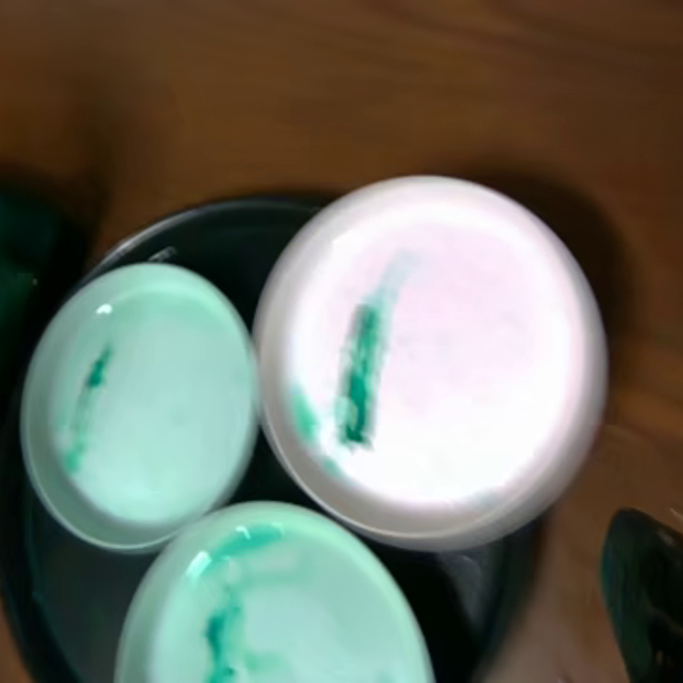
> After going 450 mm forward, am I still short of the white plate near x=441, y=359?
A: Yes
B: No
B
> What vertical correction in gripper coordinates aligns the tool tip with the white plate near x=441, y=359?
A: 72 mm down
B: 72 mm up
A
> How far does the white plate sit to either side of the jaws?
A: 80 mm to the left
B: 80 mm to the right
B
